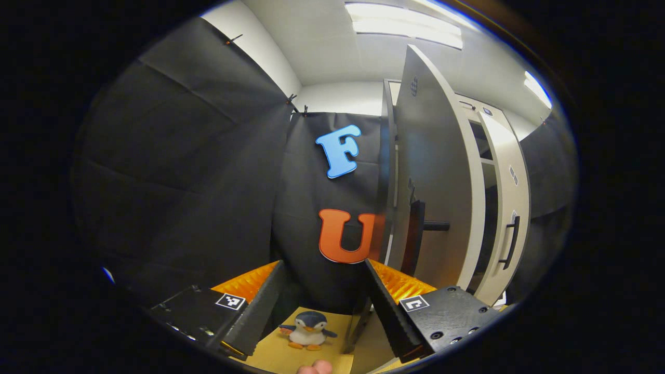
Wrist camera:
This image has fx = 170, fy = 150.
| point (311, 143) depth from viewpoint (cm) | 101 |
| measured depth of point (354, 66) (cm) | 132 |
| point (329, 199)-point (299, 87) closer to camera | point (329, 199) |
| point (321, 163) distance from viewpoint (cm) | 96 |
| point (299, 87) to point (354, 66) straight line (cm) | 73 |
